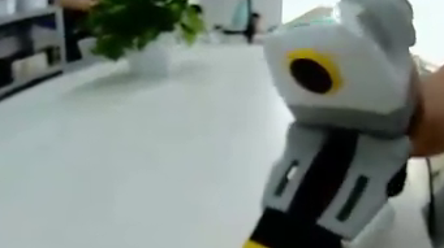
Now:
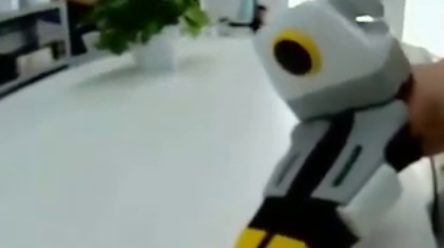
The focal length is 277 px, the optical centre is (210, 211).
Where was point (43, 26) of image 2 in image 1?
[39, 31]
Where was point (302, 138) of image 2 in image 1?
[302, 141]
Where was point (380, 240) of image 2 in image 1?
[379, 242]
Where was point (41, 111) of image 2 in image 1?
[37, 115]
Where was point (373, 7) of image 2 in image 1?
moved
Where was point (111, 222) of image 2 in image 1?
[110, 225]
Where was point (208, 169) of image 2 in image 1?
[207, 173]
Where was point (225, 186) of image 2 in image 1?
[224, 190]
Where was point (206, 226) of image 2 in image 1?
[206, 229]
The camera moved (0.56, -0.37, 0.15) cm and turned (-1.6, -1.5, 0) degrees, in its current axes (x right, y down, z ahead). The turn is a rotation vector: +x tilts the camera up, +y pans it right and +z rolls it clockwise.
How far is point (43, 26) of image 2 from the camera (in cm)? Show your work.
Same point in image 1: (39, 31)
Lens distortion: too large to triangulate
Depth by eye ~ 184.2 cm
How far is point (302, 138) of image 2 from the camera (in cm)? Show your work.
Same point in image 1: (302, 141)
Lens distortion: too large to triangulate
Depth by eye ~ 16.4 cm
